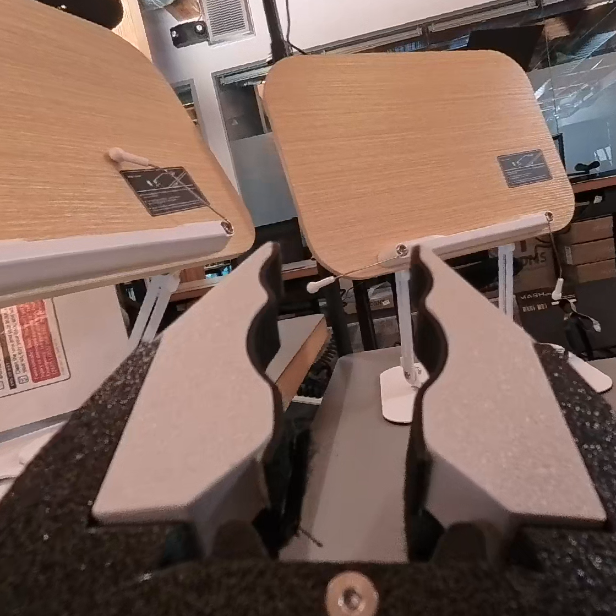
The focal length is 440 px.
**How much further from the lens than the point at (148, 298) is the point at (165, 1)?
1) 139cm
2) 73cm
3) 264cm**
3) 264cm

**Checking: how far is the point at (293, 322) from my camera right now?
1) 31cm
2) 67cm**
2) 67cm

**distance from camera to the point at (478, 420)?
1) 11cm
2) 15cm
3) 7cm**
3) 7cm

